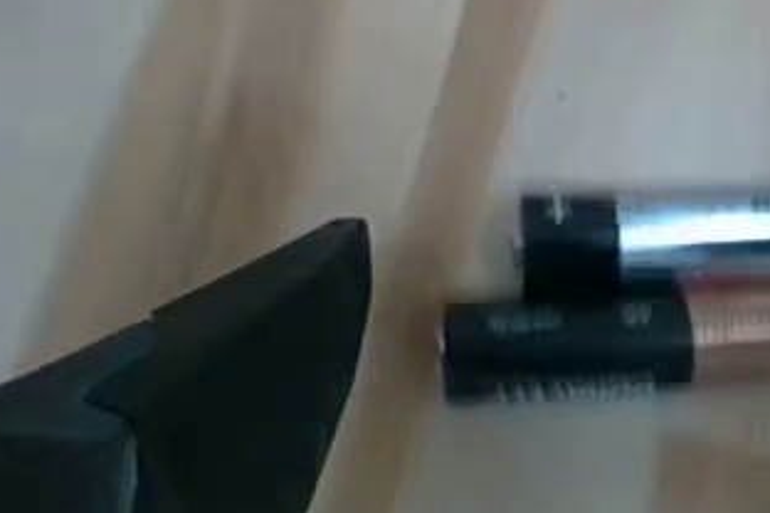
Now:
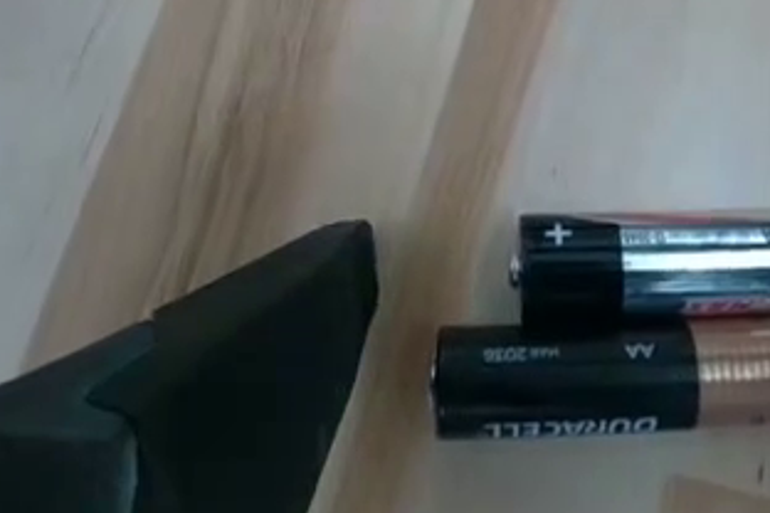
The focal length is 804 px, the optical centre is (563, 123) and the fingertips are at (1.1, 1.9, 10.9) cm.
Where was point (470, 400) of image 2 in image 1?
[477, 367]
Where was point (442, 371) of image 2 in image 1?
[450, 341]
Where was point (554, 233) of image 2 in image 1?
[553, 212]
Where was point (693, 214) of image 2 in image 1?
[682, 190]
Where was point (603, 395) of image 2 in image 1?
[603, 361]
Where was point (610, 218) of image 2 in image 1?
[605, 194]
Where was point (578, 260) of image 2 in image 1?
[577, 238]
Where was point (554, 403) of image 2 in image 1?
[557, 368]
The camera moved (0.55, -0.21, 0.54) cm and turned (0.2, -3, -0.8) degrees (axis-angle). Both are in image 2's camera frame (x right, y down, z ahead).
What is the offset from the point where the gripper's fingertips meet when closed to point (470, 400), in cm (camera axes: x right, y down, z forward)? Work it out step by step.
Match in image 1: (477, 367)
Lens distortion: small
With the camera's turn undone = (477, 367) rotated by (-0.2, 3, 0.8) degrees = (516, 368)
Parallax in x = 516 − 470 = 46 px
Pixels from centre = 516 − 563 = -47 px
Depth = (focal length × move right − pixels from centre × move ahead) / parallax = (804 × 0.55 − (-47) × 0.54) / 46 = (442.2 − (-25.38)) / 46 = 467.58 / 46 = 10.2 cm
Right of the camera = (x − centre x) × depth / focal length = (470 − 563) × 10.2 / 804 = -1.2 cm
Down from the camera = (y − centre y) × depth / focal length = (400 − 123) × 10.2 / 804 = 3.5 cm
Offset = (right, down, depth) − fingertips = (-1.2, 3.5, 10.2) − (1.1, 1.9, 10.9) = (-2.3, 1.6, -0.7) cm
Would closing now pinch that exact spot? maybe
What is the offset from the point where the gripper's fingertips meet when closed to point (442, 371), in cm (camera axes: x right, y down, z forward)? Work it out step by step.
Match in image 1: (450, 341)
Lens distortion: small
With the camera's turn undone = (450, 341) rotated by (-0.2, 3, 0.8) degrees = (490, 341)
Parallax in x = 490 − 442 = 48 px
Pixels from centre = 490 − 563 = -73 px
Depth = (focal length × move right − pixels from centre × move ahead) / parallax = (804 × 0.55 − (-73) × 0.54) / 48 = (442.2 − (-39.42)) / 48 = 481.62 / 48 = 10.0 cm
Right of the camera = (x − centre x) × depth / focal length = (442 − 563) × 10.0 / 804 = -1.5 cm
Down from the camera = (y − centre y) × depth / focal length = (371 − 123) × 10.0 / 804 = 3.1 cm
Offset = (right, down, depth) − fingertips = (-1.5, 3.1, 10.0) − (1.1, 1.9, 10.9) = (-2.6, 1.2, -0.9) cm
Would closing now pinch that exact spot? maybe
